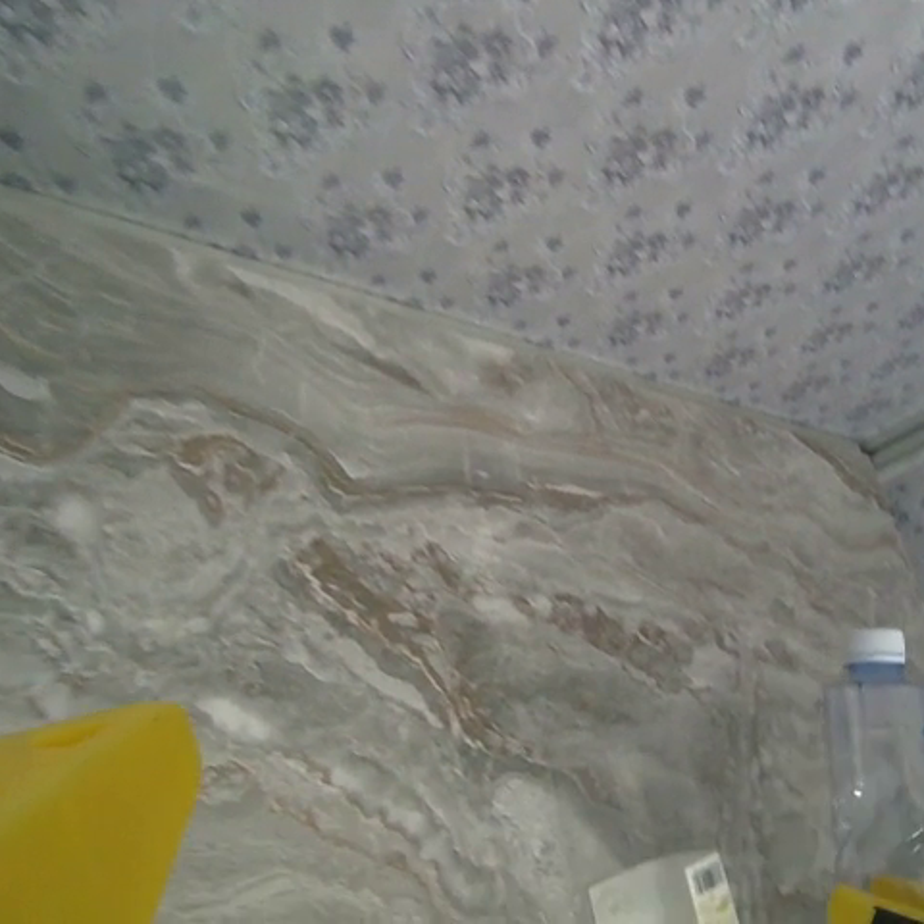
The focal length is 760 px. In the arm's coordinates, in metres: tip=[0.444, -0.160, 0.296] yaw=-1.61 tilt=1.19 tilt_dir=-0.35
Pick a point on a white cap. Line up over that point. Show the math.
White cap: pixel (872, 645)
Where the gripper would land: (111, 919)
Gap right in the image ≈ 0.306 m
Gap up in the image ≈ 0.136 m
Image right, in the arm's axes = (cos(yaw), sin(yaw)) = (cos(-1.61), sin(-1.61)) = (-0.039, -0.999)
Image up, in the arm's axes = (-sin(yaw), cos(yaw)) = (0.999, -0.039)
Move = gap right · image right + gap up · image up = 0.306 · (-0.039, -0.999) + 0.136 · (0.999, -0.039) = (0.124, -0.311) m
Target = tip + move = (0.444, -0.160) + (0.124, -0.311) = (0.568, -0.471) m
Length of the move = √(0.124² + (-0.311)²) = 0.335 m
Lined up before the move (within 0.02 m)? 0.335 ≥ 0.02, so no
